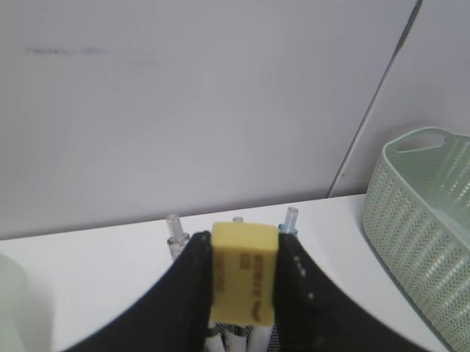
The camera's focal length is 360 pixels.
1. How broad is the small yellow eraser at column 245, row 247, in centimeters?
1.7 centimeters
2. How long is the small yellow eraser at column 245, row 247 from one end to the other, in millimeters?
31 millimeters
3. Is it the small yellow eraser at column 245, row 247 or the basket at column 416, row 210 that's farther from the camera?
the basket
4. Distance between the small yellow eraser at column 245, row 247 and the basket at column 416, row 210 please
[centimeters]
23.7 centimeters
